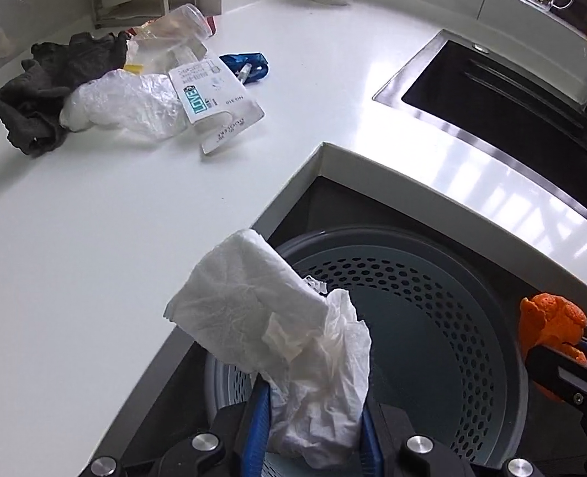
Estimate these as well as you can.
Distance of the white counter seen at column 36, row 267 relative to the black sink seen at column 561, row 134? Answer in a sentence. The white counter seen at column 36, row 267 lies at a distance from the black sink seen at column 561, row 134 of about 0.787 m.
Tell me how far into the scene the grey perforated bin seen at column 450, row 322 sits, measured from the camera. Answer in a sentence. Measured from the camera, the grey perforated bin seen at column 450, row 322 is 0.313 m away.
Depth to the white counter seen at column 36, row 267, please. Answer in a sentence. Measured from the camera, the white counter seen at column 36, row 267 is 0.182 m away.
